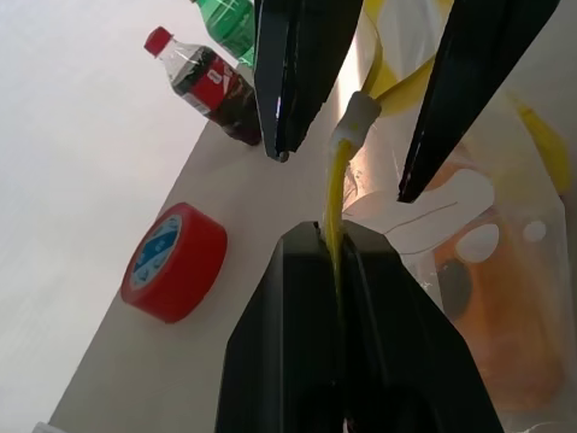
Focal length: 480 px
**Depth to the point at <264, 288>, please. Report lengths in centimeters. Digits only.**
7.4

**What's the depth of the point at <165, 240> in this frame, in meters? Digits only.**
0.474

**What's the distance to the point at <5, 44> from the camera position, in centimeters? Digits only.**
70.9

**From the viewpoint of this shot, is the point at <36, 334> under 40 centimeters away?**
No.

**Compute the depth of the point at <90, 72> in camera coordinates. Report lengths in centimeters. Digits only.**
78.9

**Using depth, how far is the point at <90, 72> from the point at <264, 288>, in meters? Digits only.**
0.828

